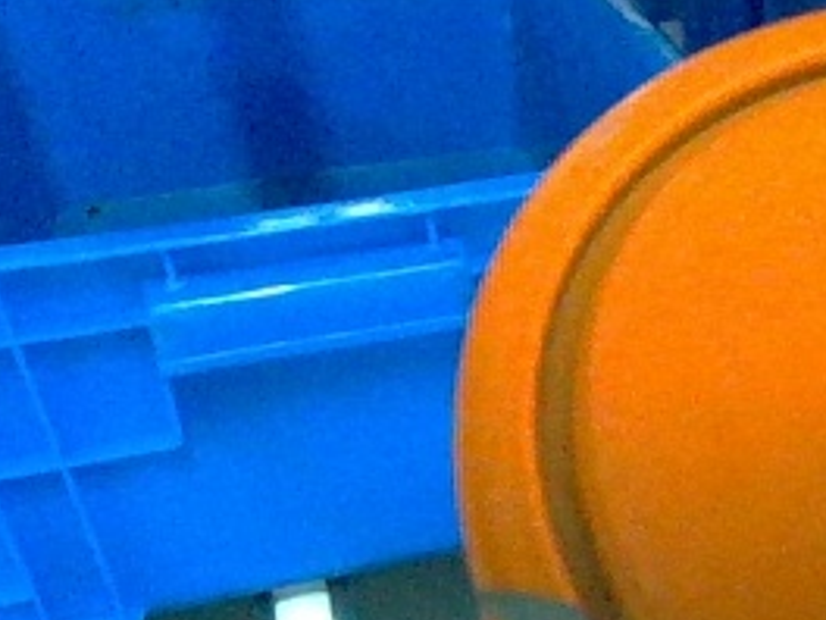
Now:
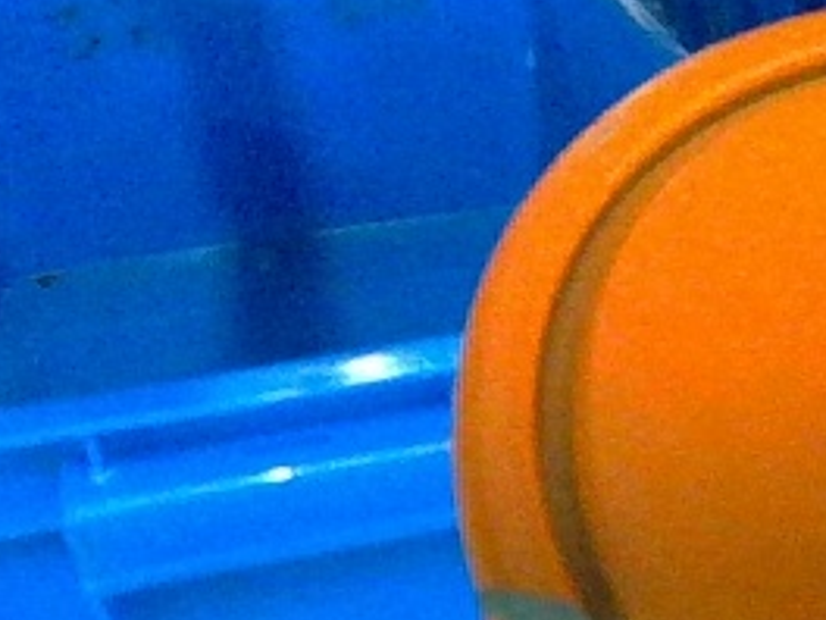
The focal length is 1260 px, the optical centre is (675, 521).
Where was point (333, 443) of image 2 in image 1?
[350, 265]
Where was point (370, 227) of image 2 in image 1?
[371, 167]
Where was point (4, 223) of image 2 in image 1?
[59, 161]
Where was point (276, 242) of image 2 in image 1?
[290, 180]
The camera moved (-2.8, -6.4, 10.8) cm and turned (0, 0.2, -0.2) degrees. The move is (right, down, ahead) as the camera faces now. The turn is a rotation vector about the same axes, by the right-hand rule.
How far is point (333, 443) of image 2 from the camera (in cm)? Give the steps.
In image 1: (350, 265)
Lens distortion: small
Without the rotation = (350, 265) rotated by (0, -0.2, 0.2) degrees = (346, 264)
Parallax in y = 264 - 443 = -179 px
Pixels from centre = 264 - 521 = -257 px
Depth = (focal length · move down - pixels from centre · move ahead) / parallax = (1260 · (-6.4) - (-257) · 10.8) / (-179) = (-8064 - (-2775.6)) / (-179) = -5288.4 / (-179) = 29.5 cm
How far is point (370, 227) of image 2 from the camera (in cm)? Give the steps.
In image 1: (371, 167)
Lens distortion: small
Without the rotation = (371, 167) rotated by (0, -0.2, 0.2) degrees = (368, 166)
Parallax in y = 166 - 227 = -61 px
Pixels from centre = 166 - 521 = -355 px
Depth = (focal length · move down - pixels from centre · move ahead) / parallax = (1260 · (-6.4) - (-355) · 10.8) / (-61) = (-8064 - (-3834)) / (-61) = -4230 / (-61) = 69.3 cm
